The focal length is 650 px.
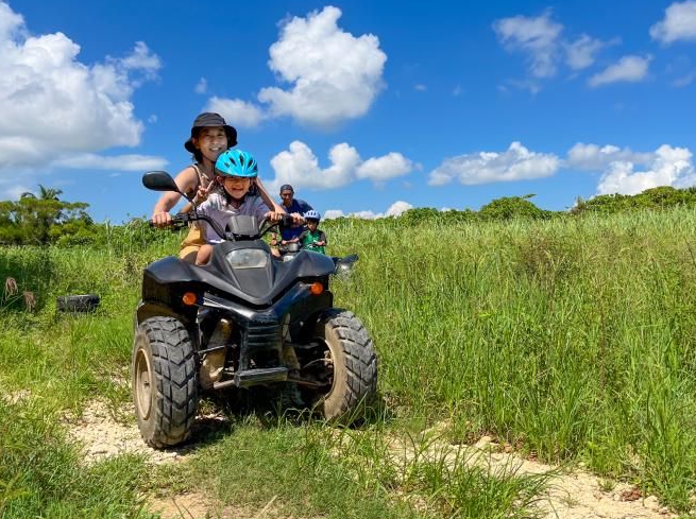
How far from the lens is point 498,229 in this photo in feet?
33.0

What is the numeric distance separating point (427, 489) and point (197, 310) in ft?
6.04

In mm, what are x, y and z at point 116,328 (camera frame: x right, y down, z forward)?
(-2155, 643, 6003)

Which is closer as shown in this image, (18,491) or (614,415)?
(18,491)

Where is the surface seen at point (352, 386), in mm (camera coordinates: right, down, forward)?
(23, 711, 3613)

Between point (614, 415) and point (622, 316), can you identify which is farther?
point (622, 316)

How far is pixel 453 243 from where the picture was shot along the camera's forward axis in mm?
8708

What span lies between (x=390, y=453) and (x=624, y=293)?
2.70 m

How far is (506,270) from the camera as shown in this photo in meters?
6.52

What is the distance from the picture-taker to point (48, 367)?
5.15 metres

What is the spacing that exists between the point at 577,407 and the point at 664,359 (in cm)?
85

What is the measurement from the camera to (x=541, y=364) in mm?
4057

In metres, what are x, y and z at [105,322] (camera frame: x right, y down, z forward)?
(-2.46, 0.64, 6.55)

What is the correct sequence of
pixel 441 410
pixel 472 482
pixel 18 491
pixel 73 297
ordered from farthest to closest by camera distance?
pixel 73 297 > pixel 441 410 > pixel 472 482 > pixel 18 491

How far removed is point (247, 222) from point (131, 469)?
1.48 metres

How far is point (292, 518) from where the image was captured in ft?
8.81

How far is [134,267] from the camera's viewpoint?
10.4m

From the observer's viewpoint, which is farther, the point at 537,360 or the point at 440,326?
the point at 440,326

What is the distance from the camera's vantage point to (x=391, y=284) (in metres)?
6.83

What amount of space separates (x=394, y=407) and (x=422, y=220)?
12.3 metres

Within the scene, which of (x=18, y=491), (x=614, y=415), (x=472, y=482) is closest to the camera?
(x=18, y=491)

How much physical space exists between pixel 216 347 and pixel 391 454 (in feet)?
3.76

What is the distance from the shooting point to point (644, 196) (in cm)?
1837
